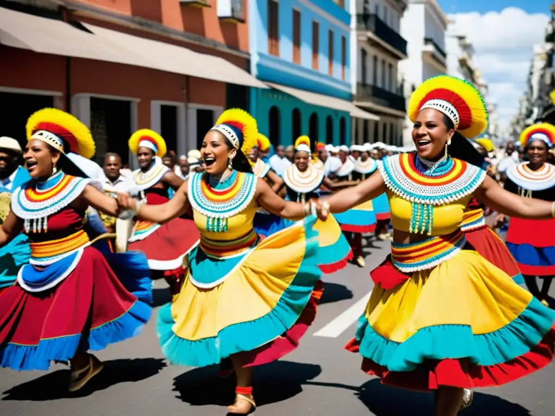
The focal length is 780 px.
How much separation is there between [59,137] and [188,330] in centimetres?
166

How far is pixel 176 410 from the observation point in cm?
506

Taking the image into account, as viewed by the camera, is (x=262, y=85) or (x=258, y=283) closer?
(x=258, y=283)

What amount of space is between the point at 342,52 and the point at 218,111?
15649 mm

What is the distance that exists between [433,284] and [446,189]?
54 centimetres

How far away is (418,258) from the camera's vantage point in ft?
14.7

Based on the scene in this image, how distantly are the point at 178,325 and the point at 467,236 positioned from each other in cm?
306

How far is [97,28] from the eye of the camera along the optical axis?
16.2 m

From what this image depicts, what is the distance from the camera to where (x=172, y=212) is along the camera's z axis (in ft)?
17.0

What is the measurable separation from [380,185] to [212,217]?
3.78 ft

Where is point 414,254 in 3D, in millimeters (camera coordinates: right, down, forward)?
(790, 267, 4496)

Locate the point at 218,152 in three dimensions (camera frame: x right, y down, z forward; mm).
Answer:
(-392, -367, 5160)

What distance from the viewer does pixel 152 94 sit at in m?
19.0

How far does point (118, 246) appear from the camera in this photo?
7379 millimetres

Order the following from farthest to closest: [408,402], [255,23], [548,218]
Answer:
[255,23], [408,402], [548,218]

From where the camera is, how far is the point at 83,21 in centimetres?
1609

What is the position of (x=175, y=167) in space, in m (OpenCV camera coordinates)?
(-1.92, -0.77, 14.74)

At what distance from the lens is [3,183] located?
679 cm

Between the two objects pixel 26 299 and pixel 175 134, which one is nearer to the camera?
pixel 26 299

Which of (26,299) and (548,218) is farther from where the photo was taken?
(26,299)

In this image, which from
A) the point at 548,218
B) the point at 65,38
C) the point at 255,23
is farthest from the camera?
the point at 255,23

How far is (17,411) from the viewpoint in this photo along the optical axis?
16.6 feet

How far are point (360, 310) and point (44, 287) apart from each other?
395 cm
